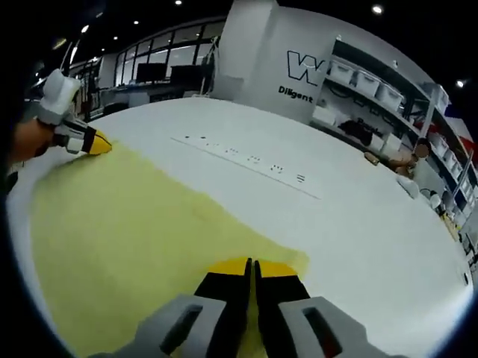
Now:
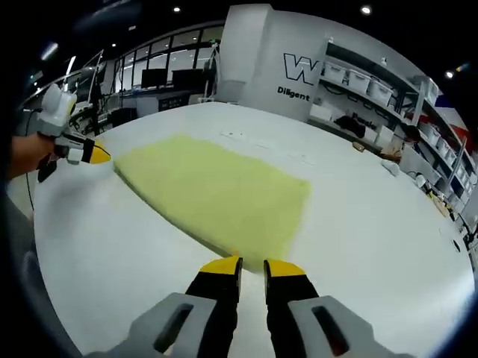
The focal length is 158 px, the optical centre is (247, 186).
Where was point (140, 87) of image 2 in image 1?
[135, 82]
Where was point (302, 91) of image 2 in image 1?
[304, 92]
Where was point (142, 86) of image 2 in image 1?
[137, 80]
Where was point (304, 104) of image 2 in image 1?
[306, 106]
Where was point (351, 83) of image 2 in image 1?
[359, 85]
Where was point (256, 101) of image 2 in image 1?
[255, 100]
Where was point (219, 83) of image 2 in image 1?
[217, 80]
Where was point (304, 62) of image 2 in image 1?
[308, 61]
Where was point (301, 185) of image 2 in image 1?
hidden
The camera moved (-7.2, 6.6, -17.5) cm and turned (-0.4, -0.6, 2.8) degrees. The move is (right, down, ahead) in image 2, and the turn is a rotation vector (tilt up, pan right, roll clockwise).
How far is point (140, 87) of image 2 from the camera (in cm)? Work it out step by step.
In image 1: (135, 82)
Lens distortion: too large to triangulate
Estimated depth ≈ 183.8 cm
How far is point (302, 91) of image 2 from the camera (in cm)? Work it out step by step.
In image 1: (304, 92)
Lens distortion: too large to triangulate
Estimated depth ≈ 204.6 cm
